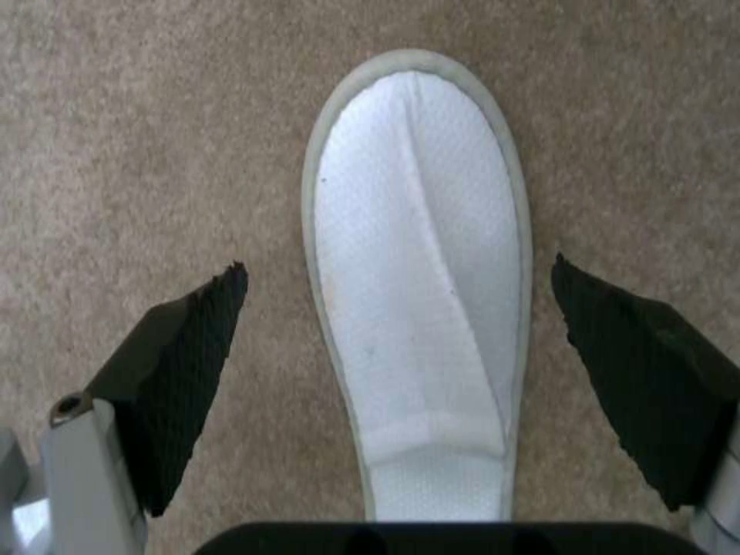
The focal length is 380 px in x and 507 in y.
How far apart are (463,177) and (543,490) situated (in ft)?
0.528

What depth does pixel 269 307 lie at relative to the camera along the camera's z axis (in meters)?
0.227

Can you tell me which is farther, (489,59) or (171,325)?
(489,59)

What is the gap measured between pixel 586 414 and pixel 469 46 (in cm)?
16.8

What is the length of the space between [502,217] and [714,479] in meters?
0.119

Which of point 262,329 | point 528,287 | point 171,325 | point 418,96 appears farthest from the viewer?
point 262,329

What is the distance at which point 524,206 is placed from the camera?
18.5cm

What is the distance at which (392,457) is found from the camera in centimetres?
21.6

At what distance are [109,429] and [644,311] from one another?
11.6 cm

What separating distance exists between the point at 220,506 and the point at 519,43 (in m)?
0.285

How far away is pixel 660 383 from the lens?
0.267 feet

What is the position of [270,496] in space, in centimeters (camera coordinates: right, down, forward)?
(-6.9, 11.2, 25.9)

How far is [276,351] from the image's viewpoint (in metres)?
0.234

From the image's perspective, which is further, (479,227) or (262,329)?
(262,329)

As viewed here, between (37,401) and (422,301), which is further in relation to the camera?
(37,401)

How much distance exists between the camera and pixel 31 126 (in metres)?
0.218

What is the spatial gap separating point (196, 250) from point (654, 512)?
29.6cm

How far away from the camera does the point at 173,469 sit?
0.083 m

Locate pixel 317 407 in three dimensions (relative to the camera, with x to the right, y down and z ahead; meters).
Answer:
(-0.034, 0.061, 0.239)

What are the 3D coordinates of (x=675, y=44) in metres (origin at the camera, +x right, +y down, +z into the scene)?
(0.140, -0.081, 0.171)

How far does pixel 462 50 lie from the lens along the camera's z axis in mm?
183

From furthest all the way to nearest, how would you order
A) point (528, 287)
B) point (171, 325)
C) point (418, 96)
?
point (528, 287) > point (418, 96) > point (171, 325)

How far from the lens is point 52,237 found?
0.234 metres
